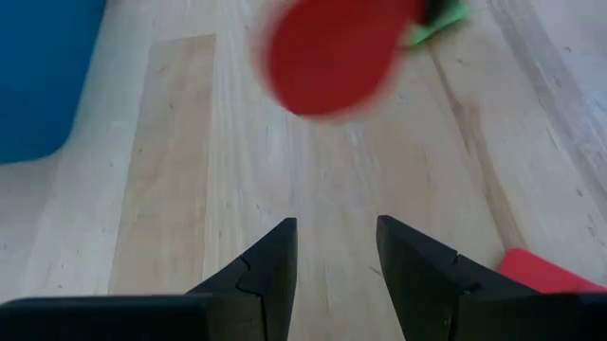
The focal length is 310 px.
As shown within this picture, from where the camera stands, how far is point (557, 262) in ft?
0.426

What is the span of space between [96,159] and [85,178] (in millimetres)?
13

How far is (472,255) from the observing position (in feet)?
0.442

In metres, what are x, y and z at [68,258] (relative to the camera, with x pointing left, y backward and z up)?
(0.122, -0.156, -0.043)

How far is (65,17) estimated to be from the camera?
7.71 inches

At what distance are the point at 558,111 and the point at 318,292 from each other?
6.16 inches

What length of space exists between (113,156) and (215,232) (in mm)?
85

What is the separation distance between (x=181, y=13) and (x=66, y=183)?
146 mm

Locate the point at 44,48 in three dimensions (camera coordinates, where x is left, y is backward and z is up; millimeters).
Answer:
(151, -176, 72)

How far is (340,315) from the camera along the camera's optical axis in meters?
0.130

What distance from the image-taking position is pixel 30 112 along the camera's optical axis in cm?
16.4

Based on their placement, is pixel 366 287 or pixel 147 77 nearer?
pixel 366 287

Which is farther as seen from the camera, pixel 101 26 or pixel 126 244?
pixel 101 26

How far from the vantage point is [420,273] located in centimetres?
7.3

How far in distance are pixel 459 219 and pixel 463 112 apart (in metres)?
0.062

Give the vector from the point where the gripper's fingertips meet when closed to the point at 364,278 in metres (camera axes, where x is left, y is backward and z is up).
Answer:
(-0.016, -0.026, -0.027)

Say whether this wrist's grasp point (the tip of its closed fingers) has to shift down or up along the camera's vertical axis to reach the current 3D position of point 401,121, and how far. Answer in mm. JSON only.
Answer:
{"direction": "up", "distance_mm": 48}

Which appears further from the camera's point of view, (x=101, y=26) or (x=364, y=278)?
(x=101, y=26)

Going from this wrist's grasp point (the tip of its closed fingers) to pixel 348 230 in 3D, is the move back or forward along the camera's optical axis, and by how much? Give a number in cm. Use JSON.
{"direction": "forward", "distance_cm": 3.6}

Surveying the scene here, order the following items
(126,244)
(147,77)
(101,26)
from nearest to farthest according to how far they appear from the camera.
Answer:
1. (126,244)
2. (147,77)
3. (101,26)

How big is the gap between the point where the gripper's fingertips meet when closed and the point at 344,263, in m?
0.038

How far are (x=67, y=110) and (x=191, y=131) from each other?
0.263 ft

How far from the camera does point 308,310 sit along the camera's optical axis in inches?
5.22

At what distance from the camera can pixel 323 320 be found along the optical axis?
0.130 m

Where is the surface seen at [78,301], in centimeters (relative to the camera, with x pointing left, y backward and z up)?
(2.7, -3.5, -1.5)

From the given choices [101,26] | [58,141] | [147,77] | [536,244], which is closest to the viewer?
[536,244]

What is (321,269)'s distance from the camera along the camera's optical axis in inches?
5.49
